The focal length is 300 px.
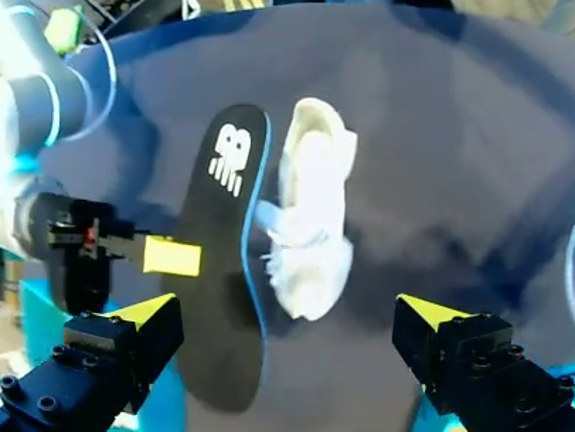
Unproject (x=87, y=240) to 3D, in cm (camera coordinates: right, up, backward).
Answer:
(-16.2, -2.3, -20.4)

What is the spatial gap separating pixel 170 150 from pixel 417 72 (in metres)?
0.461

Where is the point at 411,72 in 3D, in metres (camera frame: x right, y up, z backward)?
(0.206, 0.232, -0.424)

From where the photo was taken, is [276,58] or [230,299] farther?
[276,58]

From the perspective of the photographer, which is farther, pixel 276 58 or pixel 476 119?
pixel 276 58

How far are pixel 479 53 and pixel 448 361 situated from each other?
0.548 m

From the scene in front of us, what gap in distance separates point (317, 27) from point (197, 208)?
0.440 m

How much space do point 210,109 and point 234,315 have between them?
414mm

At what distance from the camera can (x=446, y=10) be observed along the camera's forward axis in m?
0.412

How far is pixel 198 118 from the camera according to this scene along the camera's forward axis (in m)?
0.513

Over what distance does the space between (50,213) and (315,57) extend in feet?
1.516

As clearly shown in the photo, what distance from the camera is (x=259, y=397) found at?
437 millimetres

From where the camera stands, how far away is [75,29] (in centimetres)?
111.2

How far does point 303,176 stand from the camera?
37.0cm

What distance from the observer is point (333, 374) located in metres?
0.412

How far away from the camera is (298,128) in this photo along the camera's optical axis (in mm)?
376

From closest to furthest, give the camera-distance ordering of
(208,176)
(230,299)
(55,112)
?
1. (230,299)
2. (208,176)
3. (55,112)

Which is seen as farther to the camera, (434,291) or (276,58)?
(276,58)

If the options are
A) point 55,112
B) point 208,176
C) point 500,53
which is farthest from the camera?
point 500,53

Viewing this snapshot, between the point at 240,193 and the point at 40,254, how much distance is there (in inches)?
8.30

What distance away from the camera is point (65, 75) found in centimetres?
28.3

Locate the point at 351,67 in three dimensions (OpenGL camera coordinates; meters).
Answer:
(0.109, 0.247, -0.449)

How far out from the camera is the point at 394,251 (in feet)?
1.342
